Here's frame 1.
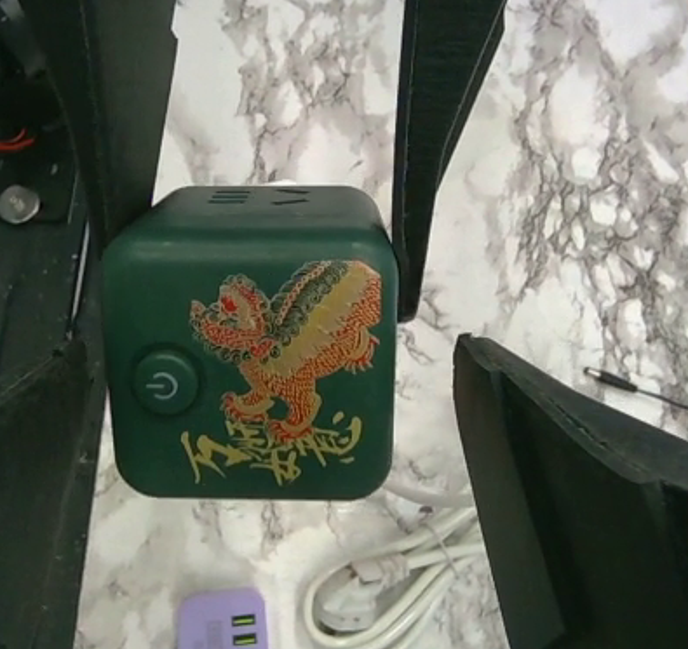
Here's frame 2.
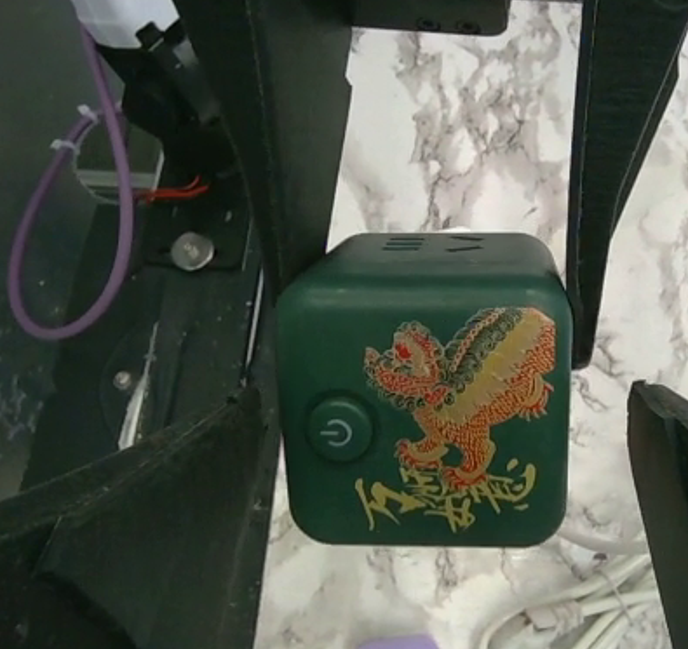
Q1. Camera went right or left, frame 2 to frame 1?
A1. right

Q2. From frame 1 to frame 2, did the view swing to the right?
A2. no

